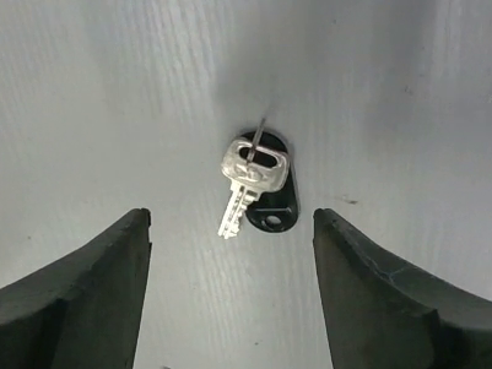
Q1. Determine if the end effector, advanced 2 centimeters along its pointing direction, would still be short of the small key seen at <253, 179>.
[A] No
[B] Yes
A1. B

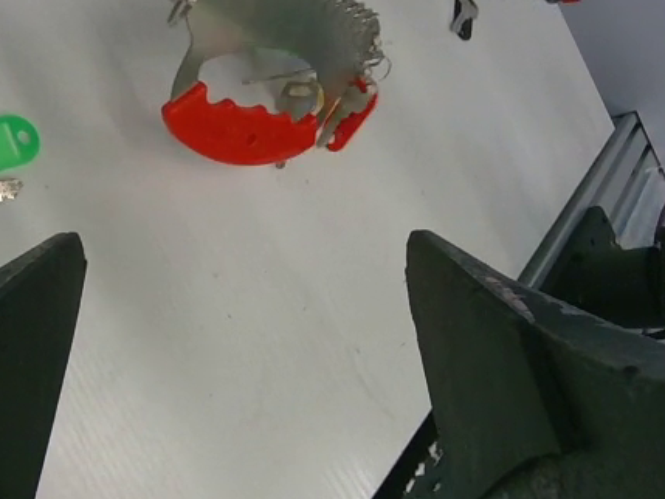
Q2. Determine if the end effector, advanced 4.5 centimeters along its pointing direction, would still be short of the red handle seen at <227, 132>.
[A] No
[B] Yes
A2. B

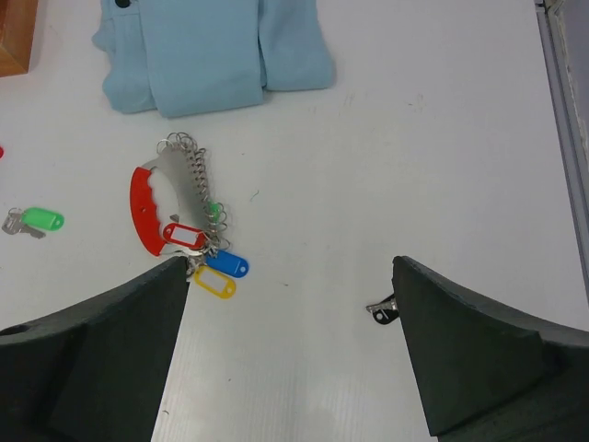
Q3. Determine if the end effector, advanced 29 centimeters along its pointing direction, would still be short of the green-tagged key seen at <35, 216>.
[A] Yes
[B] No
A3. B

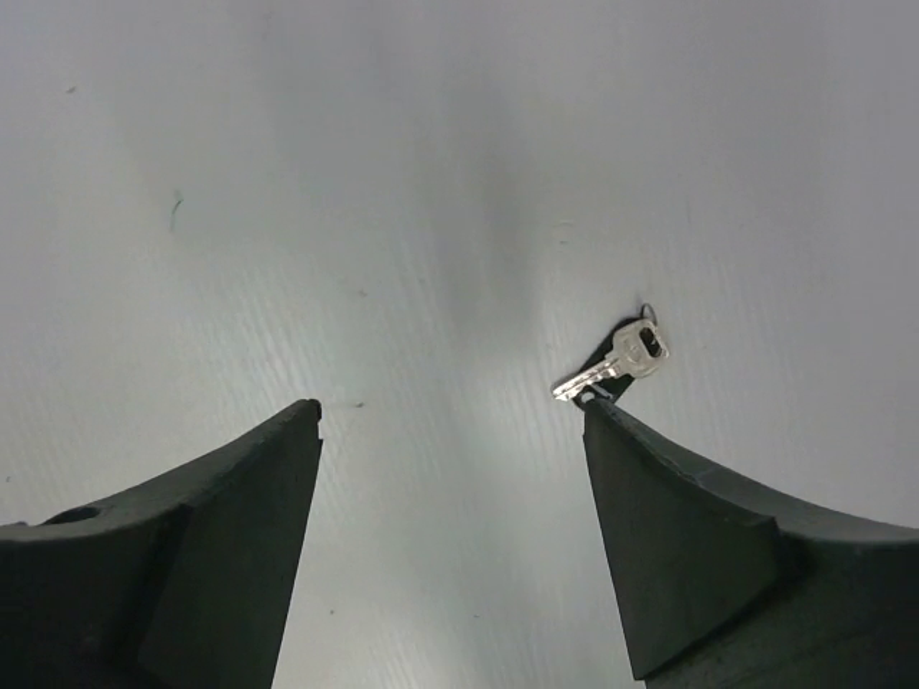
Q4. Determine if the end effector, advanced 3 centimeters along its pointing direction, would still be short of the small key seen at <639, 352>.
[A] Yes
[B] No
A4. A

